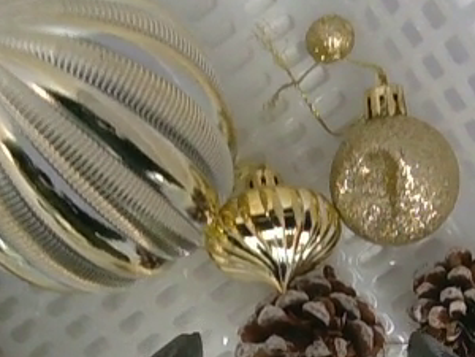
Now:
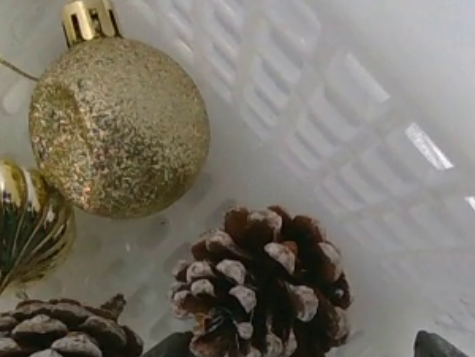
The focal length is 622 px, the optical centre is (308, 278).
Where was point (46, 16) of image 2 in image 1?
[332, 80]
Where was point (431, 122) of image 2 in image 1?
out of view
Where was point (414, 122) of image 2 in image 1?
out of view
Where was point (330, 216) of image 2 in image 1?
out of view
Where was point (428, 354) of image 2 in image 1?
on the gripper
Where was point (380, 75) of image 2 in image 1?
out of view
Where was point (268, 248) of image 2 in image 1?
out of view
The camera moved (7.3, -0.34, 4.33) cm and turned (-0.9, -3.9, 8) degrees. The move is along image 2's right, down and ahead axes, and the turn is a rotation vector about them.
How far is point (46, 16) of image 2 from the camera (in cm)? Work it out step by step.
In image 1: (332, 80)
Lens distortion: small
Without the rotation = (332, 80) rotated by (0.9, 3.9, -8) degrees = (346, 64)
Disparity in x = 346 - 46 = 300 px
Pixels from centre = 346 - 308 = 38 px
Depth = (focal length * move right - pixels from centre * move ahead) / disparity = (622 * 7.3 - 38 * 4.33) / 300 = (4540.6 - 164.54) / 300 = 4376.06 / 300 = 14.6 cm
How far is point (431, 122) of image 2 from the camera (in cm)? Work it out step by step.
In image 1: out of view, so can't triangulate
Depth by eye ≈ 6.3 cm
